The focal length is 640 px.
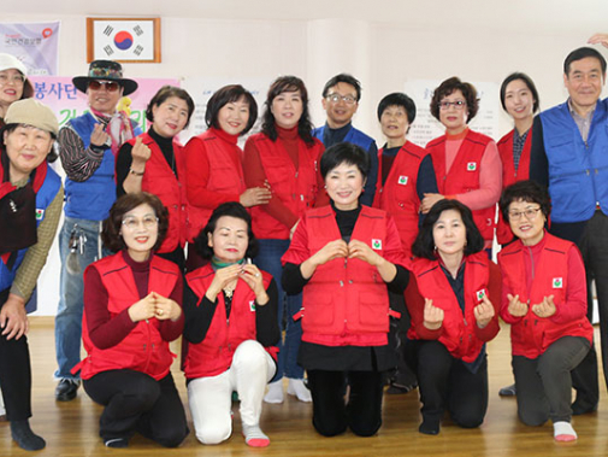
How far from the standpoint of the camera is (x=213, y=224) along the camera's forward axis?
260cm

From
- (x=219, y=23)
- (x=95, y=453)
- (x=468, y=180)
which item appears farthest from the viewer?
(x=219, y=23)

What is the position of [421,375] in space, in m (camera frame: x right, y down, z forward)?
(0.48, 0.60, 2.66)

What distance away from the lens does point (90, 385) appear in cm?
241

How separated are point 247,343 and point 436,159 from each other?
4.64ft

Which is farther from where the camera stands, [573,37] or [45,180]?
[573,37]

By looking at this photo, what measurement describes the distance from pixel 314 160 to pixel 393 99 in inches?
22.3

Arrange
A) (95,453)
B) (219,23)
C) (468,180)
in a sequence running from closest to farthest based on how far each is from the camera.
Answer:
(95,453) < (468,180) < (219,23)

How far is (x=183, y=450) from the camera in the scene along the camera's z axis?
2.41 m

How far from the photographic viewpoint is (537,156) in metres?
2.88

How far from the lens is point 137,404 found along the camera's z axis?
2360 mm

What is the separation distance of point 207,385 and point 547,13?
409 centimetres

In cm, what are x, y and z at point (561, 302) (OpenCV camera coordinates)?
(107, 31, 271)

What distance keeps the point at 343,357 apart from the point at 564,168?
4.08 ft

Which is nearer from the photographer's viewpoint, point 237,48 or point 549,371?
point 549,371

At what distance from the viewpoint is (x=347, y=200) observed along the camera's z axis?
259 cm

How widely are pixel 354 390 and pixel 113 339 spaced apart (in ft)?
3.19

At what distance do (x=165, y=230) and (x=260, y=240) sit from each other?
0.53 metres

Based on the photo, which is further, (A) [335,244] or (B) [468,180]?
(B) [468,180]

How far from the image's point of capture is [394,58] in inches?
216

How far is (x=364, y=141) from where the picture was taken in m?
3.17

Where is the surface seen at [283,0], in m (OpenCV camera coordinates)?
(-0.15, -1.66, 4.69)

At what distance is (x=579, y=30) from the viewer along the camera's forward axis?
18.2ft
